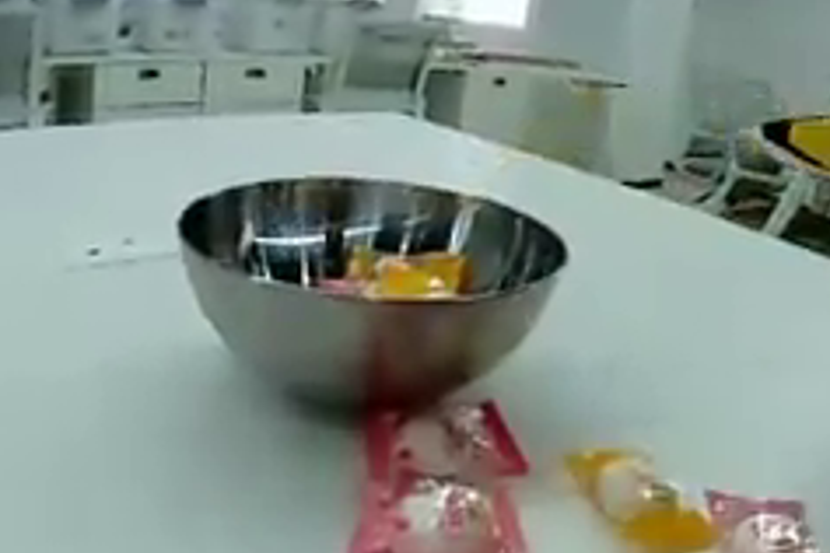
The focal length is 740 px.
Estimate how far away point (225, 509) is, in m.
0.28
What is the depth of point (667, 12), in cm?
433.4
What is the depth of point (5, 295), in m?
0.41
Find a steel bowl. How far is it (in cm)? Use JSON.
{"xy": [264, 246], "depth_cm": 40.7}
